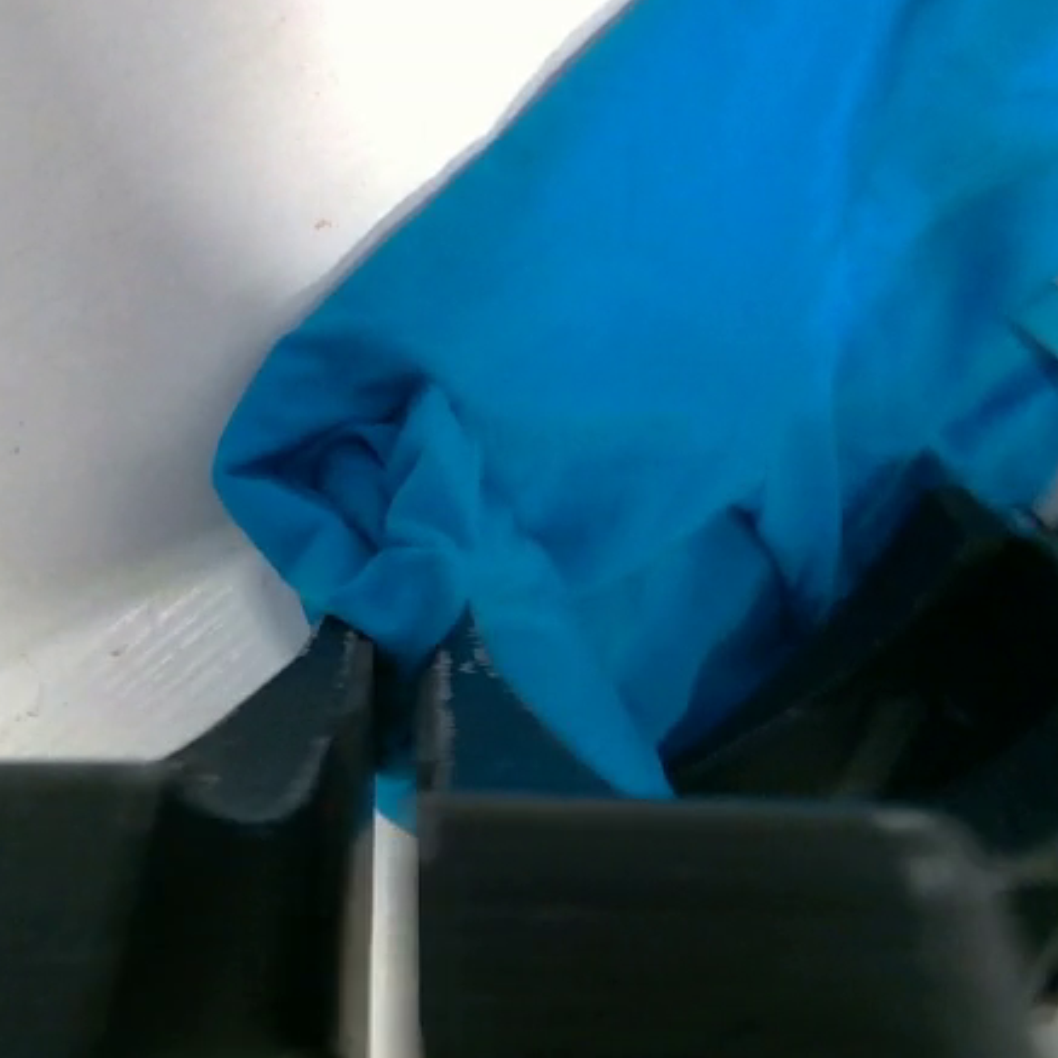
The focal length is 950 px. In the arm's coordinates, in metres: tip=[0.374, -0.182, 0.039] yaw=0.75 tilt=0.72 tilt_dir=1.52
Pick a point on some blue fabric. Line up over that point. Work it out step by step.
Blue fabric: at (618, 405)
Where the gripper would land: (346, 547)
Gap right in the image: about 0.057 m
Gap up in the image: about 0.018 m
Image right, in the arm's axes = (cos(yaw), sin(yaw)) = (cos(0.75), sin(0.75)) = (0.732, 0.682)
Image up, in the arm's axes = (-sin(yaw), cos(yaw)) = (-0.682, 0.732)
Move = gap right * image right + gap up * image up = 0.057 * (0.732, 0.682) + 0.018 * (-0.682, 0.732) = (0.029, 0.052) m
Goal = tip + move = (0.374, -0.182) + (0.029, 0.052) = (0.403, -0.130) m
Length of the move = sqrt(0.029^2 + 0.052^2) = 0.060 m
Lined up before moving (within 0.02 m)? 0.060 >= 0.02, so no
